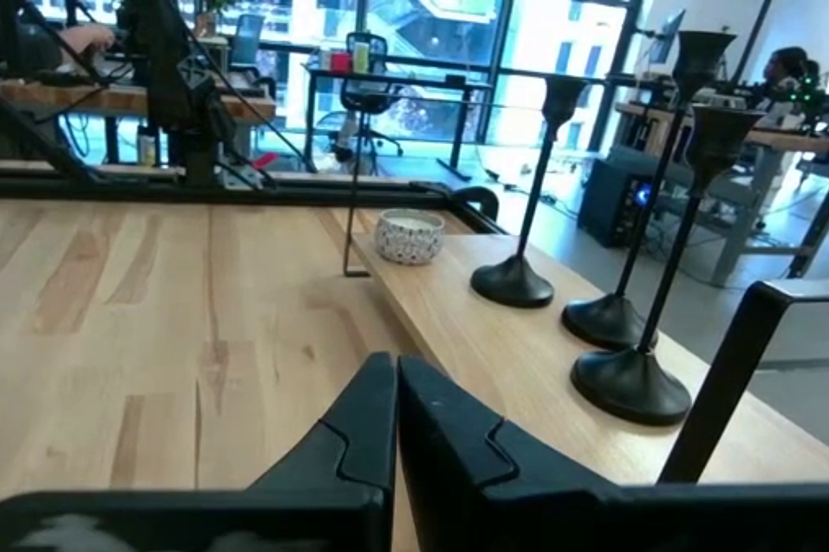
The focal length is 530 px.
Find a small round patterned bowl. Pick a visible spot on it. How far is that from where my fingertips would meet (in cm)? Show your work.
Where the fingertips would meet: pixel (408, 384), depth ≈ 10.9 cm
Small round patterned bowl: pixel (412, 229), depth ≈ 46.5 cm
Ahead = object depth − fingertip depth = 46.5 − 10.9 = 35.6 cm
Right of the fingertips ≈ 3.7 cm
Down from the fingertips ≈ -7.5 cm
Straight-line distance = √(ahead² + right² + down²) = √(35.6² + 3.7² + (-7.5)²) = 36.6 cm
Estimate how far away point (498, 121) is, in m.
4.218
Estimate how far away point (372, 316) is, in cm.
48.0
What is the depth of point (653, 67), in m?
3.954
